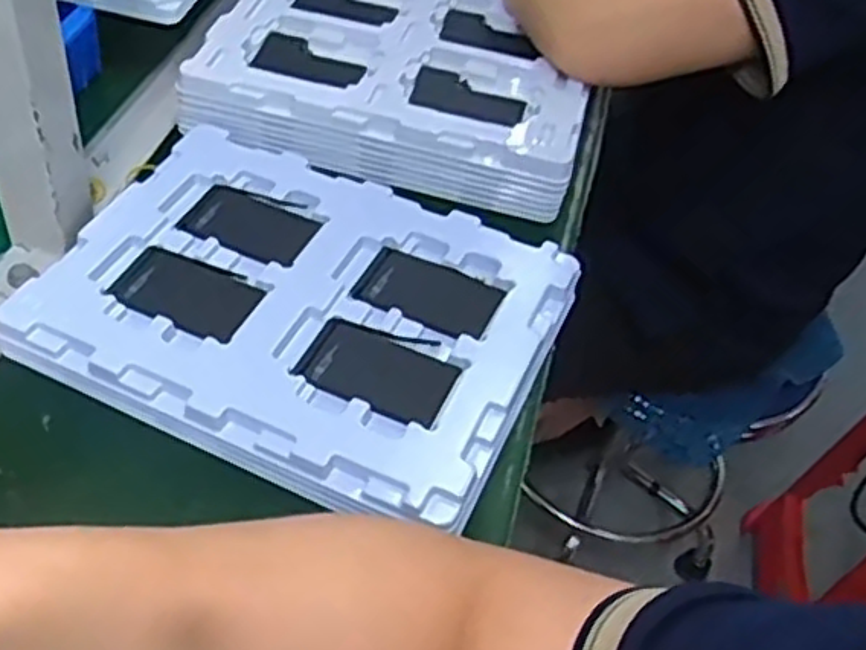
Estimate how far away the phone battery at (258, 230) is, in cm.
56.1
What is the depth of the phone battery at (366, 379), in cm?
48.7
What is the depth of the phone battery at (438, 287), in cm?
52.9
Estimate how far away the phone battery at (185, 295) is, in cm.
52.0
